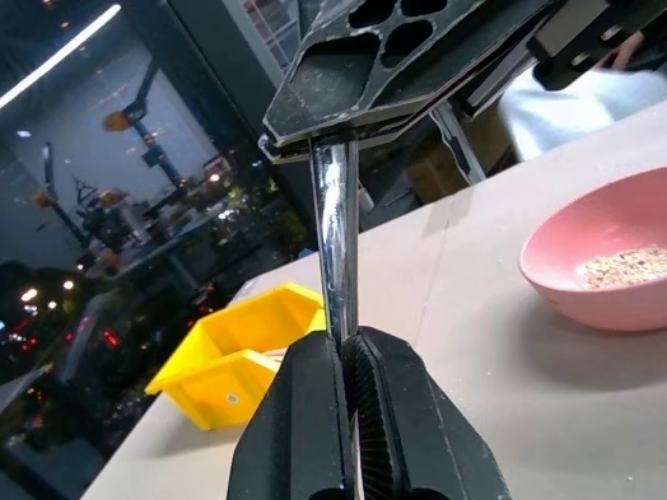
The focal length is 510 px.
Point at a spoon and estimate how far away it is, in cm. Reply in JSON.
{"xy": [335, 250], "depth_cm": 9.8}
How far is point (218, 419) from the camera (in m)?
0.49
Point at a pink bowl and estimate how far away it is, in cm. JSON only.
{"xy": [614, 266], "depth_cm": 32.6}
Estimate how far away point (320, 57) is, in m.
0.10
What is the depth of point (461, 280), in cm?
44.6
